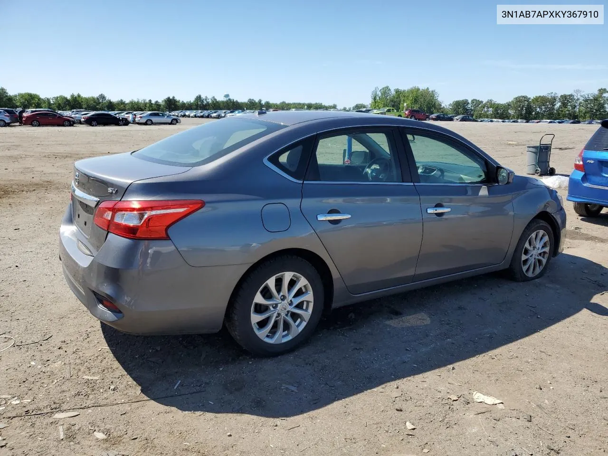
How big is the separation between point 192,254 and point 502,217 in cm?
310

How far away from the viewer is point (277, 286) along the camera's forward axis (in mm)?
3471

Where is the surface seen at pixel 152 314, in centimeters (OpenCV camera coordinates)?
(-94, 53, 304)

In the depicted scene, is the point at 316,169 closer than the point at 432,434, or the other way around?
the point at 432,434

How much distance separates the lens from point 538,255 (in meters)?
5.27

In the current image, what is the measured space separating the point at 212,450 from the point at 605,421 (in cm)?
232

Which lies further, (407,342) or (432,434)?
(407,342)

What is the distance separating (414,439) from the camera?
2.74 m

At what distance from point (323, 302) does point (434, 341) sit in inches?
37.0

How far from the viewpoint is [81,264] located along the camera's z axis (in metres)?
3.21

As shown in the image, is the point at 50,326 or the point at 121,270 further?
the point at 50,326

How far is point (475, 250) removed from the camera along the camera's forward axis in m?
4.56

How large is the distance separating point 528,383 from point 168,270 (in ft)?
8.22

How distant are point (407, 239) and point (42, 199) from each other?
7.54 m

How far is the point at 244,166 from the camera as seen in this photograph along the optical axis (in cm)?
333

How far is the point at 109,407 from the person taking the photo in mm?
2939

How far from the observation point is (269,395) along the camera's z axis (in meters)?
3.11

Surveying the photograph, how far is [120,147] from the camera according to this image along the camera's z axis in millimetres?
21172

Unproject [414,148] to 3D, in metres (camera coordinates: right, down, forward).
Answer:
(0.95, -0.68, 4.22)

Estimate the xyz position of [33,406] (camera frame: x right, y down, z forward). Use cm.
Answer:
(-161, 106, 291)

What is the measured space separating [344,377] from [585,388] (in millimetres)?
1616
